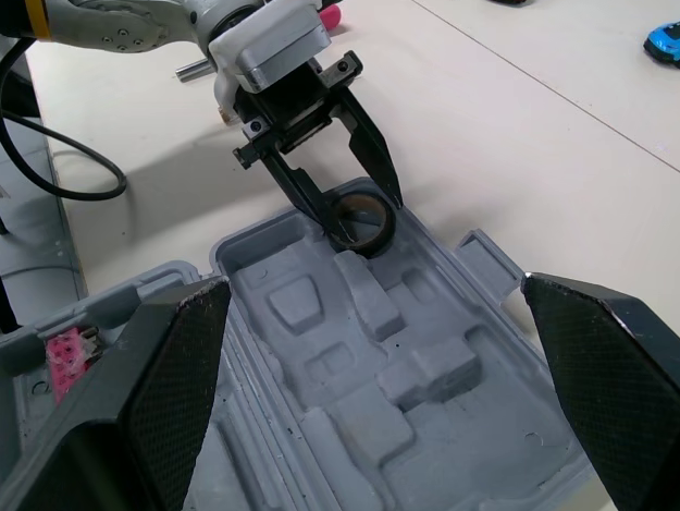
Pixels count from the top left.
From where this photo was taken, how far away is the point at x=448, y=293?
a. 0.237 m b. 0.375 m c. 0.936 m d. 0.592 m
a.
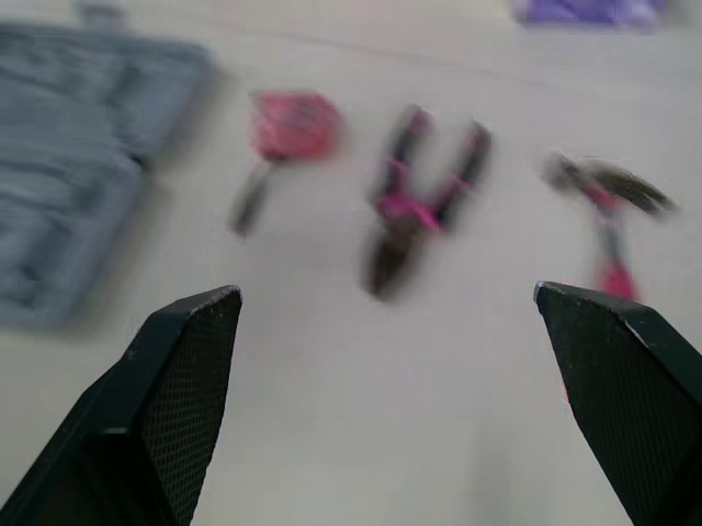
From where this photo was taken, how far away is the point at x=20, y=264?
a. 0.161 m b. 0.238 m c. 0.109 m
b.
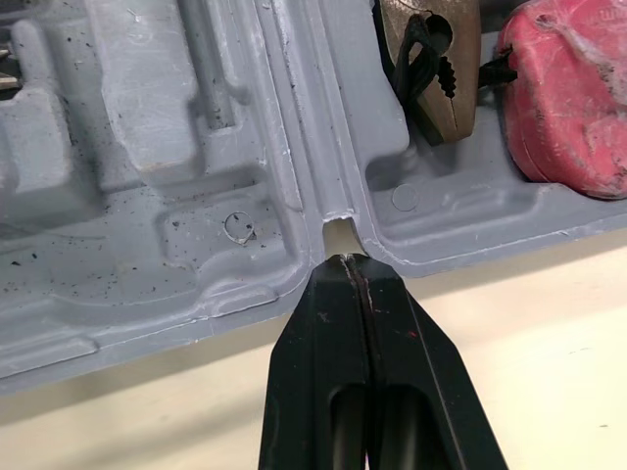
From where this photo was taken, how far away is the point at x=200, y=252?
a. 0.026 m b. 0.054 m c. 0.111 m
c.
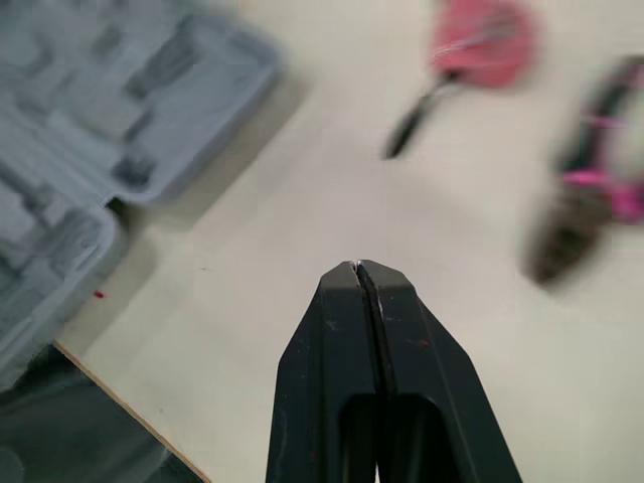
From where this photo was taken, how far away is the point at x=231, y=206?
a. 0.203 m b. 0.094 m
a.
